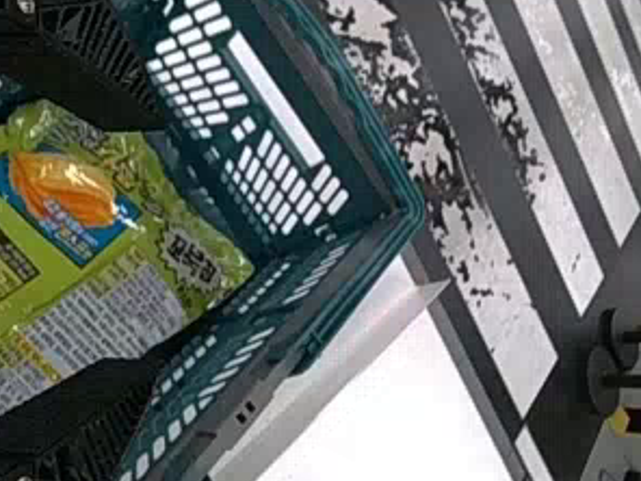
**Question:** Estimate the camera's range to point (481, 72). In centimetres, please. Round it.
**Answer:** ~213 centimetres.

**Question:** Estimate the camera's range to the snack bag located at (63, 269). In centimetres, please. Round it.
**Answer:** ~26 centimetres.

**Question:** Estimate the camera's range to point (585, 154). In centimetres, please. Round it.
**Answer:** ~265 centimetres.

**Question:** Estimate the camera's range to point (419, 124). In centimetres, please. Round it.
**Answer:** ~177 centimetres.

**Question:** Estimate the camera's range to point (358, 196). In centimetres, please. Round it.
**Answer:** ~29 centimetres.

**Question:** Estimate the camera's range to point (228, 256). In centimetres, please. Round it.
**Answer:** ~33 centimetres.

